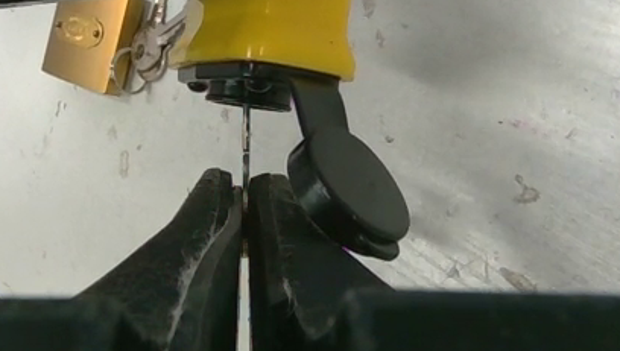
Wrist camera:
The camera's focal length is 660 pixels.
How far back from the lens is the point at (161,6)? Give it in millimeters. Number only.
273
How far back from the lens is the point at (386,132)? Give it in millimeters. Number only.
209
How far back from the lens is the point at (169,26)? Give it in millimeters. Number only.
267
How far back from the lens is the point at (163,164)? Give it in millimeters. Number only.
271
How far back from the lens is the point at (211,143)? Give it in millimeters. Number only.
255
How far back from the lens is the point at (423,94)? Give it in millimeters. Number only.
202
